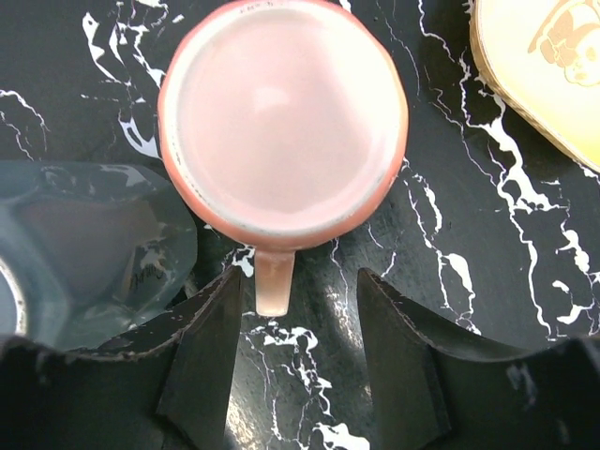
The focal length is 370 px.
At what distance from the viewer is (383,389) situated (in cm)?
10.0

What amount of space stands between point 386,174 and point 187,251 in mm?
117

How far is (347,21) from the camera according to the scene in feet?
0.358

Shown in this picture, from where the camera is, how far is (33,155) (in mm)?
193

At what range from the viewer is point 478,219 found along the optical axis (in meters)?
0.212

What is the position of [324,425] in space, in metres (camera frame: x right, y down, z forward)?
(0.013, 0.120, 0.224)

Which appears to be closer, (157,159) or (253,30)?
(253,30)

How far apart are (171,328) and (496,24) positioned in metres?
0.218

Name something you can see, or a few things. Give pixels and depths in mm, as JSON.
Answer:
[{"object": "pink mug", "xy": [281, 122], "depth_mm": 110}]

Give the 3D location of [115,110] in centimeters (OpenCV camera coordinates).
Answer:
(-9.9, -6.3, 19.2)

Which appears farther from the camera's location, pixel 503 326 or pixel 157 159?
pixel 503 326

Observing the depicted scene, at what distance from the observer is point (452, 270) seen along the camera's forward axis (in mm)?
215

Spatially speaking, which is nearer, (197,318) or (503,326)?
(197,318)

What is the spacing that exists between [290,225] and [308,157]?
0.071 ft

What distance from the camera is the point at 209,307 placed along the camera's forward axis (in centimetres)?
10.0

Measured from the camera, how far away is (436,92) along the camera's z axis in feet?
0.659

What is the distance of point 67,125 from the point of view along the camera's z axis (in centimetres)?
19.2

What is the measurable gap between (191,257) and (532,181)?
198 millimetres
